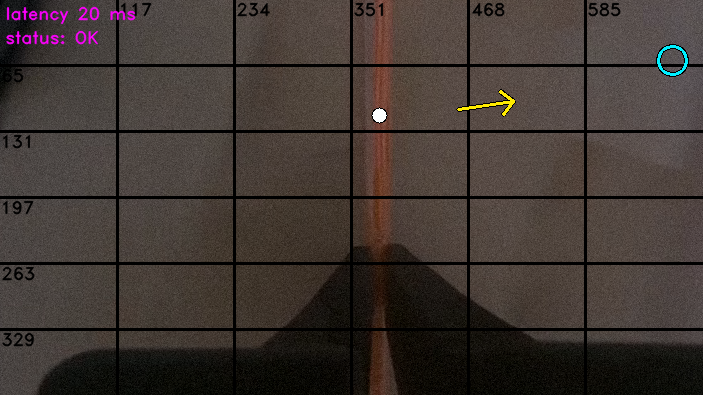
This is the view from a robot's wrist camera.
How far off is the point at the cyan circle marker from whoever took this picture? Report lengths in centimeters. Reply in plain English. Roughly 13.1 cm from the viewpoint.
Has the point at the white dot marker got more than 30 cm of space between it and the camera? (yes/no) no
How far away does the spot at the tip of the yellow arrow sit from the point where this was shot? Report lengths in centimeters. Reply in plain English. Looks like 12.1 cm.
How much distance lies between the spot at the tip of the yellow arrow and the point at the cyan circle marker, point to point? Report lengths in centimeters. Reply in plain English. Approximately 5.8 cm.
